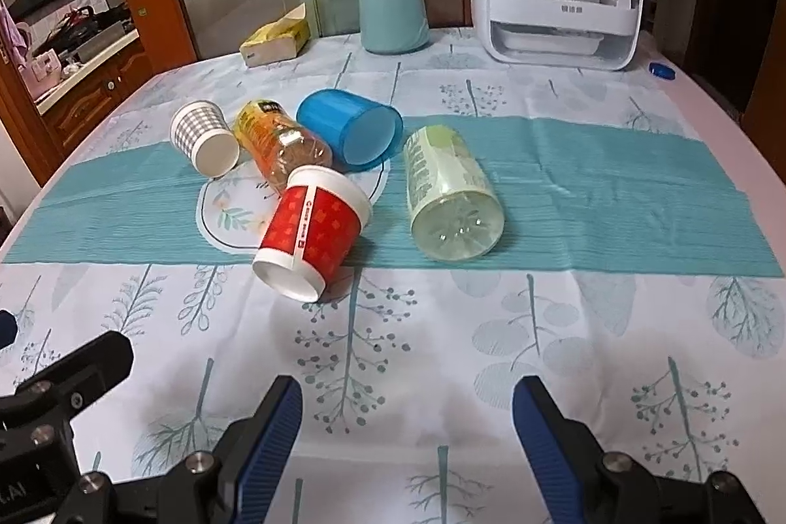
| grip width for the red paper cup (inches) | 2.3 |
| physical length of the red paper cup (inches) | 3.8 |
